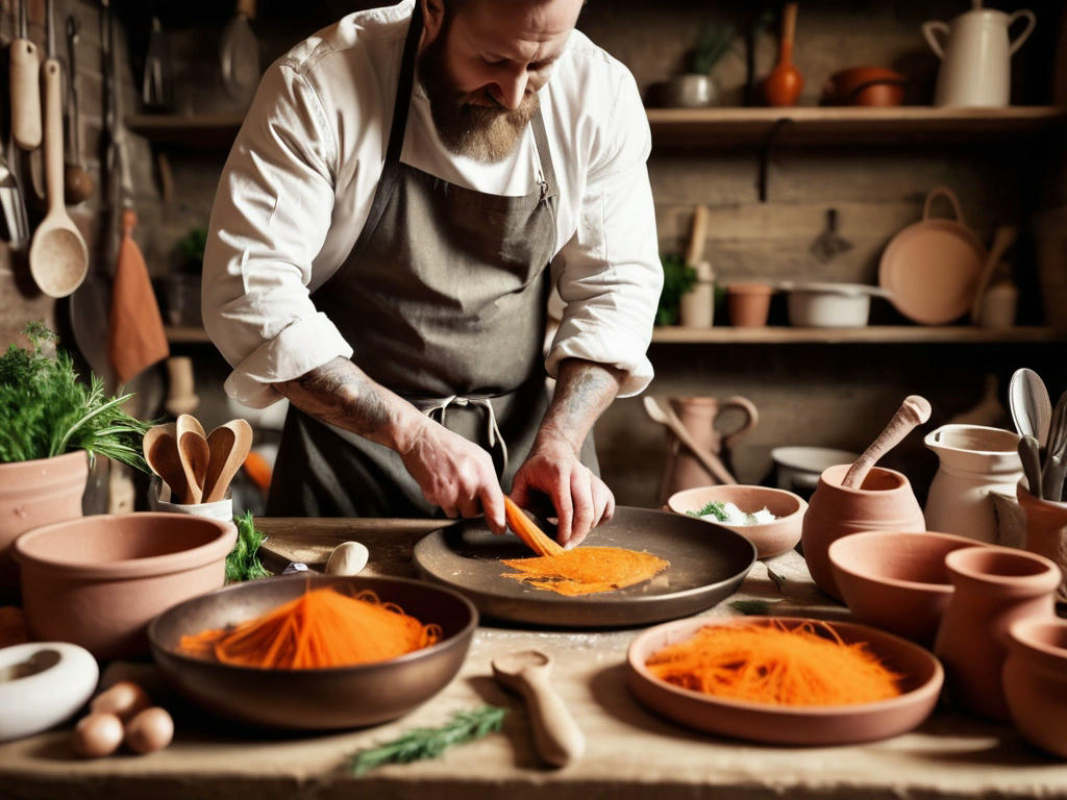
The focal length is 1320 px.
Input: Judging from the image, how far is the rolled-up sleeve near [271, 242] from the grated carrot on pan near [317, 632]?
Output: 70 cm
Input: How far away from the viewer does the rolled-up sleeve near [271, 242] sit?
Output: 170 cm
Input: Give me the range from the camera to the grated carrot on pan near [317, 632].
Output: 115 cm
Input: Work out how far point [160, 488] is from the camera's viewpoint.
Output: 154 cm
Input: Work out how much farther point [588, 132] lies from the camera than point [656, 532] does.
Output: 29 cm
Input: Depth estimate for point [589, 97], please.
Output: 191 cm
